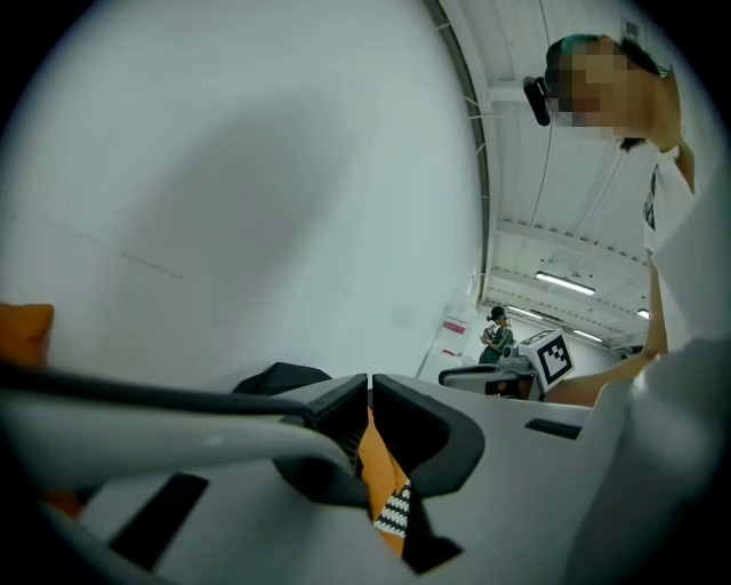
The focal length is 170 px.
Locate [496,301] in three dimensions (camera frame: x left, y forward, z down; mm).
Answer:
(-4498, 5178, 346)

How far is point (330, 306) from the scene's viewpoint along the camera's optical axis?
0.43 metres

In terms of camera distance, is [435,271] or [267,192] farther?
[435,271]

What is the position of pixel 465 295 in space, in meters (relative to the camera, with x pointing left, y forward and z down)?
(-0.845, 1.363, 0.036)

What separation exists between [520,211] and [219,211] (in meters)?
2.87

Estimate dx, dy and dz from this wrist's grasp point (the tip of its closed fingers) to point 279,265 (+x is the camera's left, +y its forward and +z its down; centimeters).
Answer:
(17.4, 19.4, -10.2)

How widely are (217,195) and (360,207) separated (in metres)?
0.31

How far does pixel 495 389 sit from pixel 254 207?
0.45m

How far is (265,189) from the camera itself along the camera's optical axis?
0.24 meters

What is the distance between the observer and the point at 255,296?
28.3cm

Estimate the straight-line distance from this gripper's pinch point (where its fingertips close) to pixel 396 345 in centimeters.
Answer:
76.5

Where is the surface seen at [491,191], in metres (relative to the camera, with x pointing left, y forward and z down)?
(-1.377, 1.500, -1.105)

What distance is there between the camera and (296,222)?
0.30m

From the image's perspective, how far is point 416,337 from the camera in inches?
40.13

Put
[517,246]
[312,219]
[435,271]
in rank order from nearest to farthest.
[312,219] → [435,271] → [517,246]

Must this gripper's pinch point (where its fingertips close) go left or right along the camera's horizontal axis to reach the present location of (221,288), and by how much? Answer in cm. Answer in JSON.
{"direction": "left", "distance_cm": 24.7}

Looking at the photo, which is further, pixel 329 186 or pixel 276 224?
pixel 329 186

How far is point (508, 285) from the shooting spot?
3851 millimetres

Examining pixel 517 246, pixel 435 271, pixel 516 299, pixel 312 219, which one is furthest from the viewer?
pixel 516 299

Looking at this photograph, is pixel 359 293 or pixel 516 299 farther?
pixel 516 299

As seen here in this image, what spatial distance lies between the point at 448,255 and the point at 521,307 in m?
5.75

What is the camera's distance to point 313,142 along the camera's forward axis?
267 millimetres

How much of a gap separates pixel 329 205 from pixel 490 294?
20.628 feet

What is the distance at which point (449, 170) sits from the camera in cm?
80.1

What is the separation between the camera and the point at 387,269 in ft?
1.91

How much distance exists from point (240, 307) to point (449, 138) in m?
1.21

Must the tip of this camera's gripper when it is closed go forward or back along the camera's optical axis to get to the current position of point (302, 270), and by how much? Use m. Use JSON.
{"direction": "forward", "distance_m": 0.234}
